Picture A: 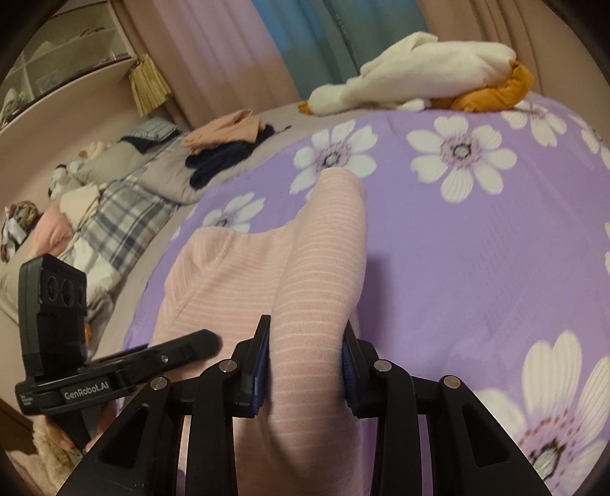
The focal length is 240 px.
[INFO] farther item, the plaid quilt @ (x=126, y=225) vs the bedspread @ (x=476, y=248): plaid quilt
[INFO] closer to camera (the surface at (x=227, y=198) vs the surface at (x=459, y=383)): surface at (x=459, y=383)
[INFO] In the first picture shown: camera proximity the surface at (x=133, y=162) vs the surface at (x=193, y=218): surface at (x=193, y=218)
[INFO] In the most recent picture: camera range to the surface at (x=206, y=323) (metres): 0.156
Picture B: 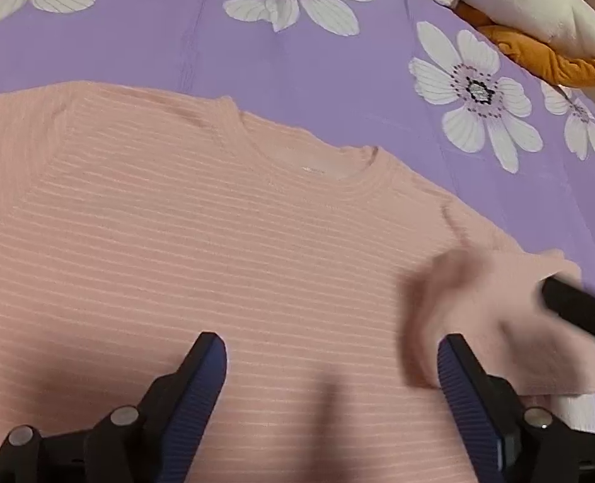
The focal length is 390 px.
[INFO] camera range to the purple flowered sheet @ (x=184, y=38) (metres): 0.294
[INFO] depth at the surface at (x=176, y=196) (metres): 0.201
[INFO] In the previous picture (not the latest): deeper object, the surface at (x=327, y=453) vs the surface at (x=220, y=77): surface at (x=220, y=77)
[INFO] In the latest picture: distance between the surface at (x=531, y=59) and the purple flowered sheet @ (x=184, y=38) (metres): 0.570
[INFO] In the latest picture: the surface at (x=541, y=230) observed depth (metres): 0.361
